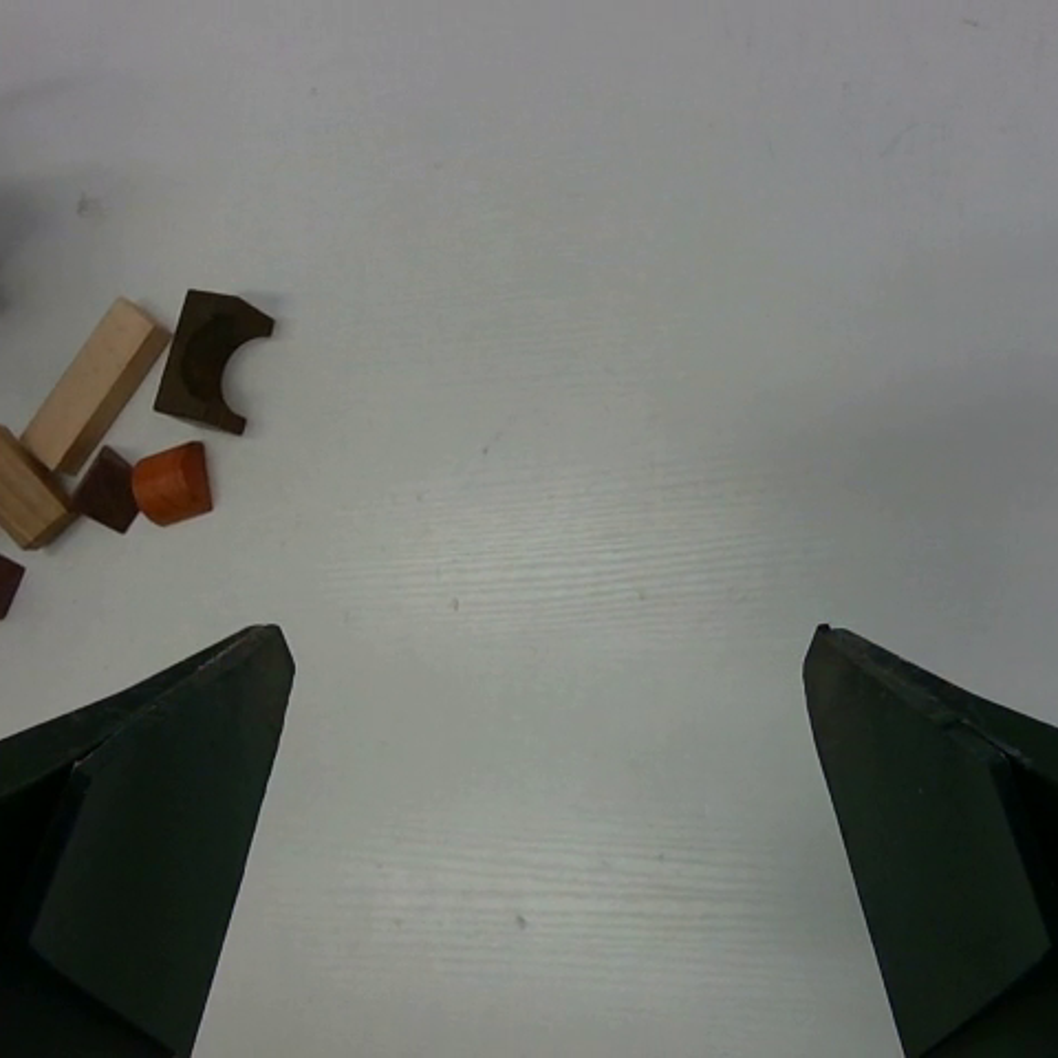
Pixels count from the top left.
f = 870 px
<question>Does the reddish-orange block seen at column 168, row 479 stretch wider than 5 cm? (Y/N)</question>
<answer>N.</answer>
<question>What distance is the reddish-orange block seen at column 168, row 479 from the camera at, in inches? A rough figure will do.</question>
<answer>16 in.</answer>
